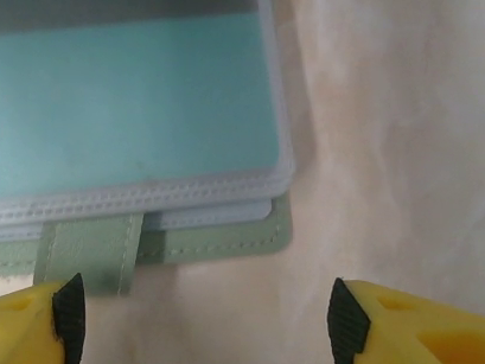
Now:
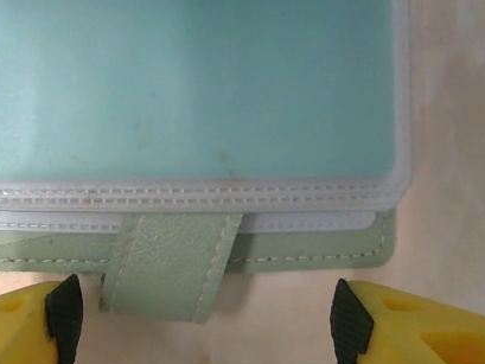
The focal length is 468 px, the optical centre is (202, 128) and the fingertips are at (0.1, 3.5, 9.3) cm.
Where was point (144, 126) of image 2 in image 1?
[72, 147]
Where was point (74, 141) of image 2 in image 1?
[14, 166]
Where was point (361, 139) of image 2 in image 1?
[245, 140]
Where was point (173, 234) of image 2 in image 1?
[88, 236]
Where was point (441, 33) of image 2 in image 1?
[307, 56]
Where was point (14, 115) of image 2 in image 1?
out of view
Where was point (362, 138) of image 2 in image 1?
[246, 139]
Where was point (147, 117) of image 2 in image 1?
[75, 140]
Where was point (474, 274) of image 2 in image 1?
[359, 254]
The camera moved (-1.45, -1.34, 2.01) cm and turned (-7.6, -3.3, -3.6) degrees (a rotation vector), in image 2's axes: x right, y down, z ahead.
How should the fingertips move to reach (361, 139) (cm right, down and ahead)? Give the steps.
Match in image 1: (245, 140)
Lens distortion: small
Without the rotation = (245, 140) rotated by (7.6, 3.3, 3.6) degrees = (274, 81)
Parallax in x = 274 - 361 = -87 px
Pixels from centre = 274 - 202 = 72 px
Depth = (focal length * move right - pixels from centre * move ahead) / parallax = (468 * (-1.45) - 72 * 2.01) / (-87) = (-678.6 - 144.72) / (-87) = -823.32 / (-87) = 9.5 cm
Right of the camera = (x - centre x) * depth / focal length = (361 - 202) * 9.5 / 468 = 3.2 cm
Down from the camera = (y - centre y) * depth / focal length = (139 - 128) * 9.5 / 468 = 0.2 cm
From the fingertips = (right, down, depth) - fingertips = (3.2, 0.2, 9.5) - (0.1, 3.5, 9.3) = (3.1, -3.3, 0.2) cm
Would closing now pinch that exact spot? no
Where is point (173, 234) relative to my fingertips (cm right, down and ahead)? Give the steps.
Match in image 1: (88, 236)
Lens distortion: small
Without the rotation = (88, 236) rotated by (7.6, 3.3, 3.6) degrees = (114, 165)
Parallax in y = 165 - 234 = -69 px
Pixels from centre = 165 - 128 = 37 px
Depth = (focal length * move down - pixels from centre * move ahead) / parallax = (468 * (-1.34) - 37 * 2.01) / (-69) = (-627.12 - 74.37) / (-69) = -701.49 / (-69) = 10.2 cm
Right of the camera = (x - centre x) * depth / focal length = (173 - 202) * 10.2 / 468 = -0.6 cm
Down from the camera = (y - centre y) * depth / focal length = (234 - 128) * 10.2 / 468 = 2.3 cm
From the fingertips = (right, down, depth) - fingertips = (-0.6, 2.3, 10.2) - (0.1, 3.5, 9.3) = (-0.7, -1.2, 0.9) cm
Would closing now pinch that exact spot? maybe
